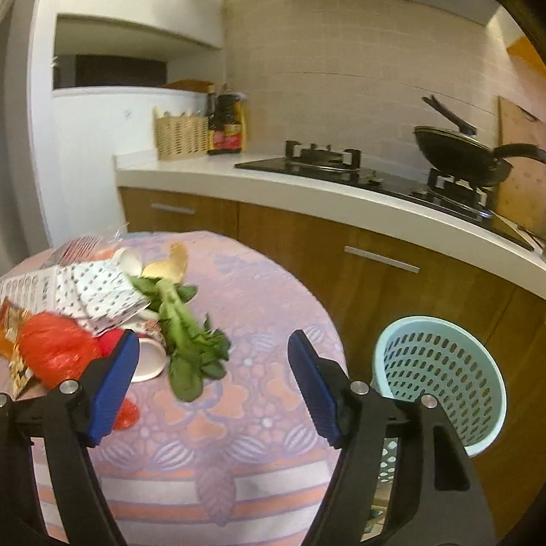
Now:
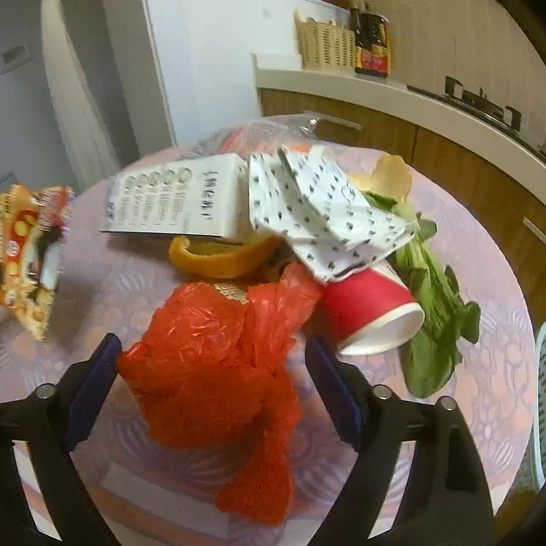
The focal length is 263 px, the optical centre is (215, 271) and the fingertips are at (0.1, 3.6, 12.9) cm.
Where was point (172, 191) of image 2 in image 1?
[29, 291]
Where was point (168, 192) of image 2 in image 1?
[27, 291]
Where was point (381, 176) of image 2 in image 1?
[174, 259]
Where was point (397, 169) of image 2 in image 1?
[180, 252]
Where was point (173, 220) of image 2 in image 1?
[30, 308]
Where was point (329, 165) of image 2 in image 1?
[108, 266]
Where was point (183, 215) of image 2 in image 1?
[34, 305]
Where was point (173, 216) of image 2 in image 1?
[30, 305]
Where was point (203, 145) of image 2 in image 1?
[55, 254]
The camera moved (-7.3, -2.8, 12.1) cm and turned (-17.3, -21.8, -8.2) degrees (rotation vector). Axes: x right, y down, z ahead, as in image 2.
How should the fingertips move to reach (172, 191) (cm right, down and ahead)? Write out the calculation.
In image 1: (29, 291)
Lens distortion: too large to triangulate
Depth ≈ 17.4 cm
Right of the camera ≈ -3.0 cm
Down from the camera ≈ -5.5 cm
Offset = (right, down, depth) − fingertips = (-3.0, -5.5, 17.4) − (0.1, 3.6, 12.9) = (-3.1, -9.1, 4.5) cm
Between the fingers? no
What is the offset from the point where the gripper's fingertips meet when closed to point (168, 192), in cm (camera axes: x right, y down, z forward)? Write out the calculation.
In image 1: (27, 291)
Lens distortion: too large to triangulate
Depth ≈ 17.5 cm
Right of the camera ≈ -3.3 cm
Down from the camera ≈ -5.4 cm
Offset = (right, down, depth) − fingertips = (-3.3, -5.4, 17.5) − (0.1, 3.6, 12.9) = (-3.4, -9.0, 4.6) cm
Between the fingers? no
